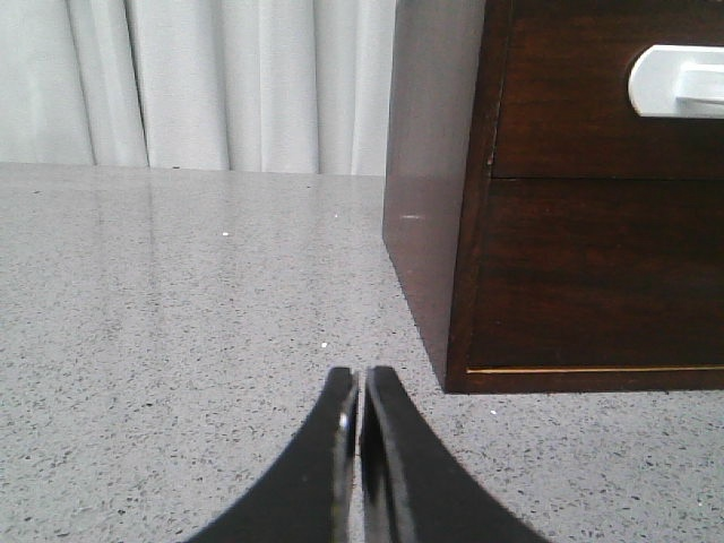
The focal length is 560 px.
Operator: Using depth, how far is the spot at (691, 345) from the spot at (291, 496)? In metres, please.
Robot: 0.290 metres.
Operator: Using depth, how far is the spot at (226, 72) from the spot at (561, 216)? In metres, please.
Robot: 0.563 metres.
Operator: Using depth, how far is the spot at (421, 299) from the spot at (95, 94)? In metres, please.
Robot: 0.575 metres.
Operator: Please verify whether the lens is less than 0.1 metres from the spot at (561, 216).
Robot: No.
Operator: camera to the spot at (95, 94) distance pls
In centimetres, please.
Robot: 71.6 centimetres.
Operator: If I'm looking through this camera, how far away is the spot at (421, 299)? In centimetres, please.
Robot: 34.5 centimetres.
